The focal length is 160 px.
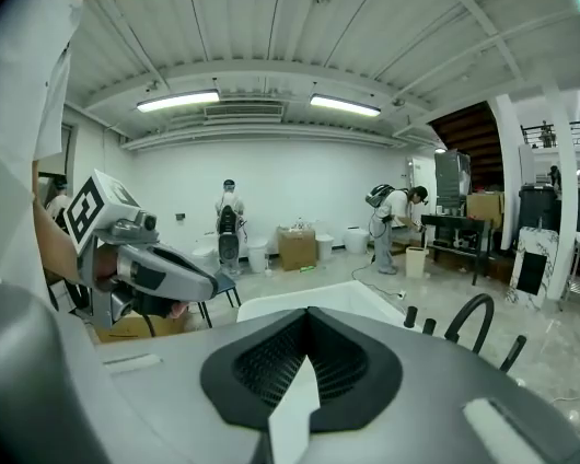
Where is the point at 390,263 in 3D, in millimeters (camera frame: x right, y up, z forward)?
(1612, -506, 2378)

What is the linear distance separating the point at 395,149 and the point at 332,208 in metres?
2.51

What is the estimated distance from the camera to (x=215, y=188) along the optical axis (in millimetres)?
3328

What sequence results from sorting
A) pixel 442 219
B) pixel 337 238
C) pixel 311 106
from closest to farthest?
pixel 442 219, pixel 311 106, pixel 337 238

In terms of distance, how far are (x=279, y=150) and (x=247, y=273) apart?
2583mm

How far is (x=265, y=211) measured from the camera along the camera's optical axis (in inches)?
138.17

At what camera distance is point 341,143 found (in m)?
3.52

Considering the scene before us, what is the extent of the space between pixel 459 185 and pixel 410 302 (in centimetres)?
224.1

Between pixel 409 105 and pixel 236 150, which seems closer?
pixel 409 105

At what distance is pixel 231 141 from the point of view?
3.25 meters

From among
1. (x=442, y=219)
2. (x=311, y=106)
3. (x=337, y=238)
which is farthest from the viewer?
(x=337, y=238)

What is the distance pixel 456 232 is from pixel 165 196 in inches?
221.95

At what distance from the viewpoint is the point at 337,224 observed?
147.41 inches

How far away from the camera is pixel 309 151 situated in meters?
3.46

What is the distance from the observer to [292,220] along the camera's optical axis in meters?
3.60

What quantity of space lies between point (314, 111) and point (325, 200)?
1.87 meters

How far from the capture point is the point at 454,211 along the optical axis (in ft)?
6.77

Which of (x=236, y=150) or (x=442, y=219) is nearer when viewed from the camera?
(x=442, y=219)

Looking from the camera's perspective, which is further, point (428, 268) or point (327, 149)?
point (327, 149)

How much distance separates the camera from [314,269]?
2.85m

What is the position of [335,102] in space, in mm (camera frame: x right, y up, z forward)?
(619, 1897, 2012)

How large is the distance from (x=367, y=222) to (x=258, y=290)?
300.5cm

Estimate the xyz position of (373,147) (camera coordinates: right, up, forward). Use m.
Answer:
(2.063, 2.160, 3.610)
